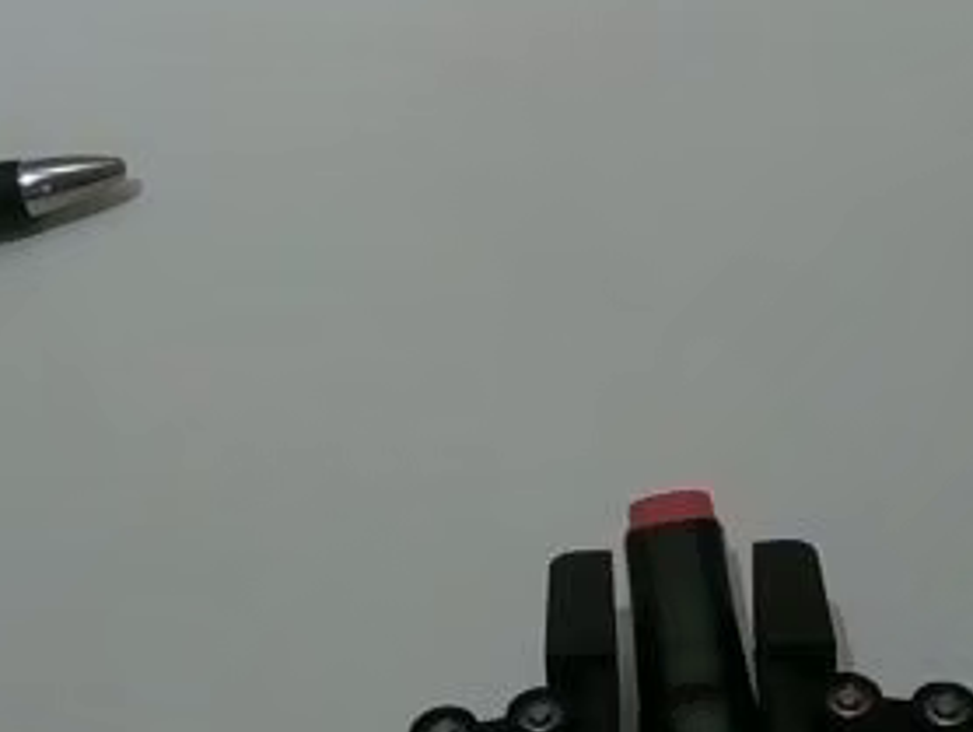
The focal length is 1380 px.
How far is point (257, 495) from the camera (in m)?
0.205
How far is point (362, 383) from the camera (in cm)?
21.6
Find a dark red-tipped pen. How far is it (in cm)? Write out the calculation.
Position in the image: (673, 670)
Opposite edges: (639, 687), (751, 677)
Size in the image = sqrt((751 - 639)^2 + (687 - 677)^2) = 112 px
Actual size: about 1.2 cm
Distance = focal length * actual size / size in the image = 1380 * 1.2 / 112 = 14.8 cm
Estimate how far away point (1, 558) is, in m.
0.200
